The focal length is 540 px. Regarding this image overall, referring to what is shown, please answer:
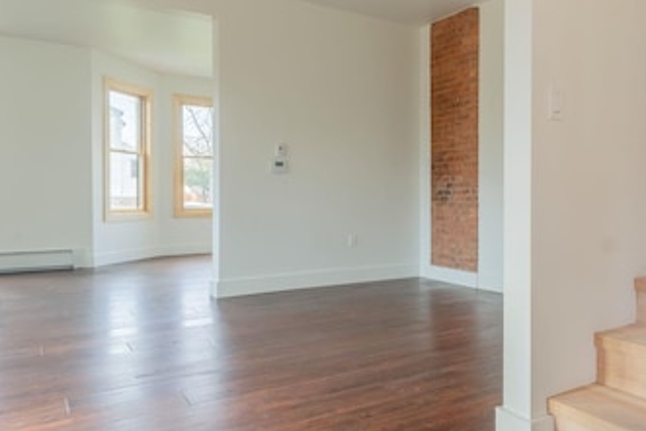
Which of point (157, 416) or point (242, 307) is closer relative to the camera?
point (157, 416)

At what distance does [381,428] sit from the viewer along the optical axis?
212cm

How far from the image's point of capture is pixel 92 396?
269cm

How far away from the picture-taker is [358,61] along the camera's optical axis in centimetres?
563

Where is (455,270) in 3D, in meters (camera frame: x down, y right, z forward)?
(0.57, 1.41, 5.41)

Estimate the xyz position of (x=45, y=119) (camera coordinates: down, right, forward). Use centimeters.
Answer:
(-116, -324, 722)

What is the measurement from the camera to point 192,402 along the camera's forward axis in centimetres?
253

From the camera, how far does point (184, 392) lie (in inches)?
105

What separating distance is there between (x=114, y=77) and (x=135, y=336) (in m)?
4.96

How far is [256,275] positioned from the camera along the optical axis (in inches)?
205

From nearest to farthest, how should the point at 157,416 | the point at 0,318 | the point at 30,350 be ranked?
the point at 157,416 < the point at 30,350 < the point at 0,318

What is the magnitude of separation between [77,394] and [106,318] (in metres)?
1.74

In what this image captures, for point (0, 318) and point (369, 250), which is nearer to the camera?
point (0, 318)

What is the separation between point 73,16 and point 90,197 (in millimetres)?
2324

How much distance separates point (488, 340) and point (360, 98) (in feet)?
10.5

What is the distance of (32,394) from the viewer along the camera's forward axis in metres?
2.76

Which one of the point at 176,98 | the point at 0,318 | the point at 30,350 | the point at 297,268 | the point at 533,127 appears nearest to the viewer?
the point at 533,127

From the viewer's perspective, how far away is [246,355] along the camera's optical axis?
3.21 meters

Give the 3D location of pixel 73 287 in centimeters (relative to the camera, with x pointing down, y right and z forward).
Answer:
(73, -243, 599)

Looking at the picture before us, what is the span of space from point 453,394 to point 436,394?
3.2 inches

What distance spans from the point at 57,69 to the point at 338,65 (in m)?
3.74

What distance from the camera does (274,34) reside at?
5.18 meters
